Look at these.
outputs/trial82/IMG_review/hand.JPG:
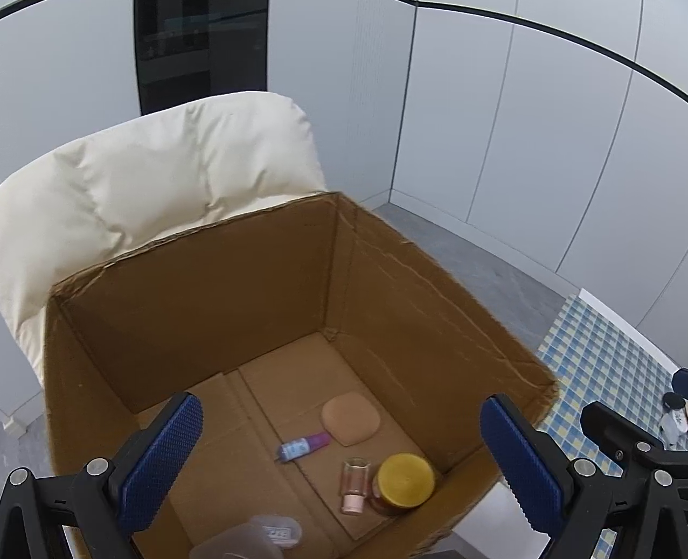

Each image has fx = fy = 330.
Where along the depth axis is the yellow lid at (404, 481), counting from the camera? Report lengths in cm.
26 centimetres.

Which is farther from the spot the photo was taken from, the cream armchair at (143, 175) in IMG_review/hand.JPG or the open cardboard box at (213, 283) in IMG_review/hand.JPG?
The cream armchair.

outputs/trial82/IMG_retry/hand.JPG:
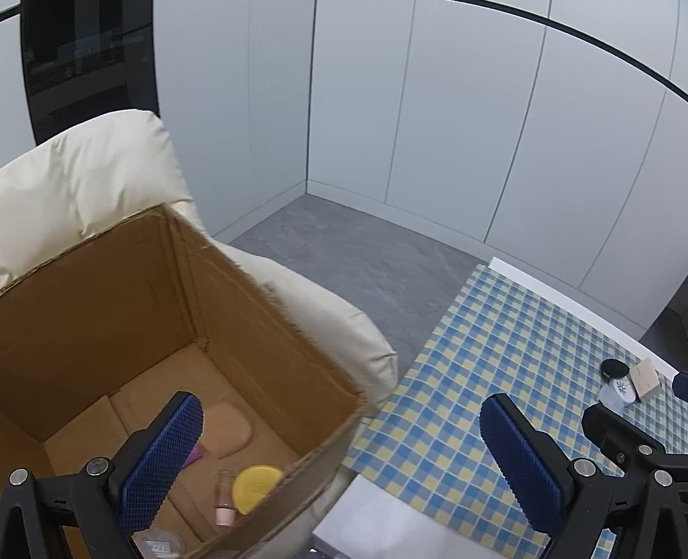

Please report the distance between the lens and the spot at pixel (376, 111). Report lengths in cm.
122 centimetres.

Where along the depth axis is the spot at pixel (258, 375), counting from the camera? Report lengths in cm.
32 centimetres.

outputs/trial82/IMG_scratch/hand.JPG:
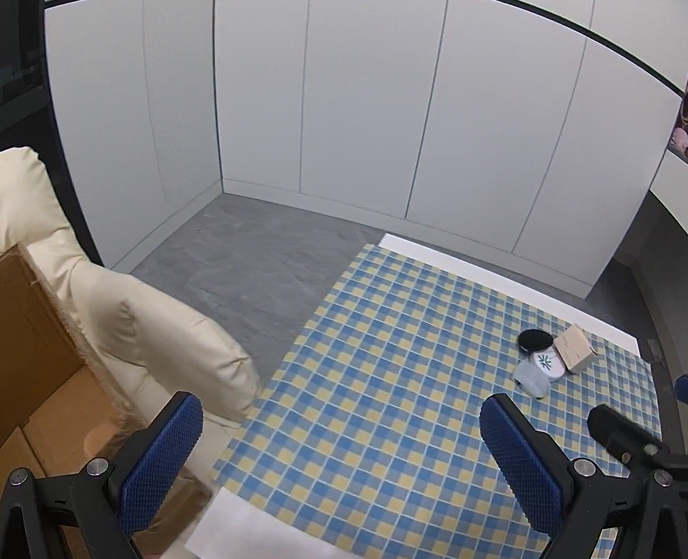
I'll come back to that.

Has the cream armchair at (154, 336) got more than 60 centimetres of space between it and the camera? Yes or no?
No.

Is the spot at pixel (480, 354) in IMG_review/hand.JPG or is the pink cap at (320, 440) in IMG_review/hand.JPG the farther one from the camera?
The pink cap at (320, 440) in IMG_review/hand.JPG.

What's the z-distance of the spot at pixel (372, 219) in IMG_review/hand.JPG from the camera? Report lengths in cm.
30 centimetres.

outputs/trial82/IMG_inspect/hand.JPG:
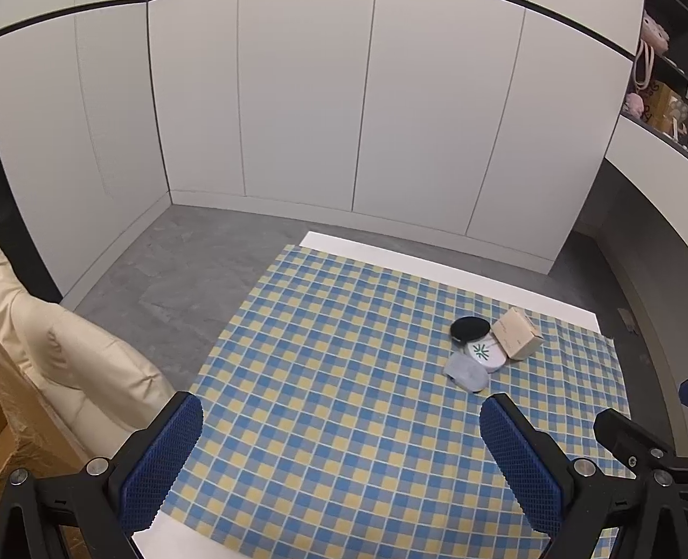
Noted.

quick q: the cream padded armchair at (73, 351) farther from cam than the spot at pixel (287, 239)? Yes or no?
No.

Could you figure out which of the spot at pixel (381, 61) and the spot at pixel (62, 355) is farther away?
The spot at pixel (381, 61).

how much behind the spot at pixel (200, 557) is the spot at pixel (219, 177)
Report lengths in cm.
113 centimetres.

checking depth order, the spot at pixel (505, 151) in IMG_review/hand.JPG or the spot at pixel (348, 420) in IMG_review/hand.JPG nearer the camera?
The spot at pixel (348, 420) in IMG_review/hand.JPG.

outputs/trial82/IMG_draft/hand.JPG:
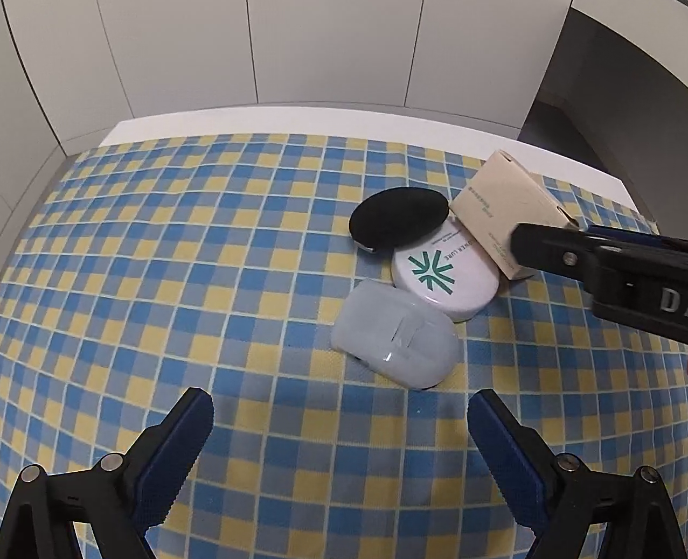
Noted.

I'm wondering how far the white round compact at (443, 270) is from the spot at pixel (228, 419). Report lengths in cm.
12 centimetres.

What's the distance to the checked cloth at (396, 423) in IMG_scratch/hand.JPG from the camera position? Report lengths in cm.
32 centimetres.

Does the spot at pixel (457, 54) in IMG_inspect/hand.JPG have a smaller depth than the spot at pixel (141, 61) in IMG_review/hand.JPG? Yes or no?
No.

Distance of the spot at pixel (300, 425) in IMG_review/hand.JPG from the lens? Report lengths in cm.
35 centimetres.

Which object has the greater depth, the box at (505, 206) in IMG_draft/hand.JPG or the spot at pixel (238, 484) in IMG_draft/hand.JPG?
The box at (505, 206) in IMG_draft/hand.JPG.

